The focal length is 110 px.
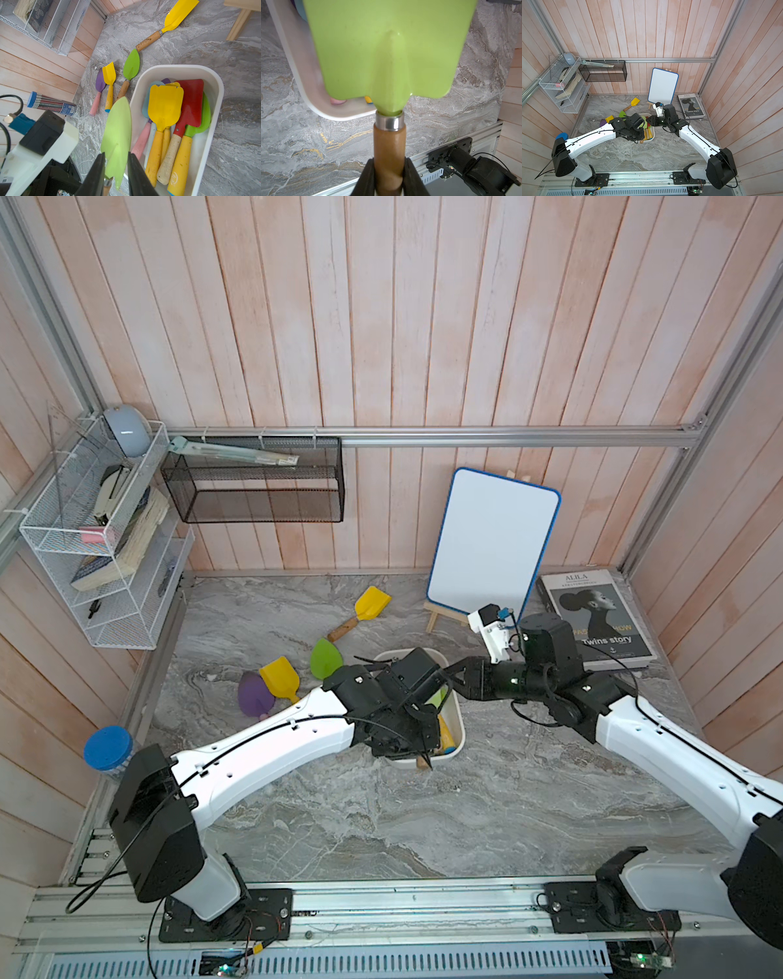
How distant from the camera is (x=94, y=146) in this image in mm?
406

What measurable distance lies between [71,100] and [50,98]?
8.80 inches

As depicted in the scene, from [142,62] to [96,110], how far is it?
0.796 ft

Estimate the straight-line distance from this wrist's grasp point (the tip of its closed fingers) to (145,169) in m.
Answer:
0.19

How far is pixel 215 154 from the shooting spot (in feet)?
0.73

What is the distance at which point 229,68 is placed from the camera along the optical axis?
0.25m

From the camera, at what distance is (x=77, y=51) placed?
626 mm

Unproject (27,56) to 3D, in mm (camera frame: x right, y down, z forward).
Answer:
(-505, -187, 474)

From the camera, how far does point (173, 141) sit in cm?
23.7

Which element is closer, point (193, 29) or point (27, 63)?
point (193, 29)

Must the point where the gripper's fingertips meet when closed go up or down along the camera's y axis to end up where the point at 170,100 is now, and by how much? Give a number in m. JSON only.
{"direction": "up", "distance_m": 0.044}

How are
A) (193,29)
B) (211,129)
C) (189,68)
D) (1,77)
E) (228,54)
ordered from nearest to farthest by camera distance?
(211,129) → (189,68) → (228,54) → (193,29) → (1,77)

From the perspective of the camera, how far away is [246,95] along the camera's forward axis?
225mm

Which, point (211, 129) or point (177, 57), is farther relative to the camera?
point (177, 57)

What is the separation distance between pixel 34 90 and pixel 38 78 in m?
0.07

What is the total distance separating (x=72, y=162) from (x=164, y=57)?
0.53 m

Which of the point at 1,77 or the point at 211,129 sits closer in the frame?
the point at 211,129

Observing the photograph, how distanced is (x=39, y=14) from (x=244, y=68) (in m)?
0.69

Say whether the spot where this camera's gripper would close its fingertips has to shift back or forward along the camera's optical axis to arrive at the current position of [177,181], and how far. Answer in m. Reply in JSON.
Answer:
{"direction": "forward", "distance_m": 0.106}

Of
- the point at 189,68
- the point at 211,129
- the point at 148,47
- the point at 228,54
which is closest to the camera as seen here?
the point at 211,129

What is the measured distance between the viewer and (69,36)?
48.8 centimetres

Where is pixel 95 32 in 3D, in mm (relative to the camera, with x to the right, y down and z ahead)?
(-226, -386, 670)

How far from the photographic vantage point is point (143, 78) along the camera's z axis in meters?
0.29

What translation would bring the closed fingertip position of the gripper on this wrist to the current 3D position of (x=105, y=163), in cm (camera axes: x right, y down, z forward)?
(-1.7, 2.1, 2.9)

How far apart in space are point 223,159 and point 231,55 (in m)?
0.19

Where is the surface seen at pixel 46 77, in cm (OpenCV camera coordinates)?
(-46.7, -10.3, 55.1)

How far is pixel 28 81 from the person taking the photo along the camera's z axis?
50.2cm
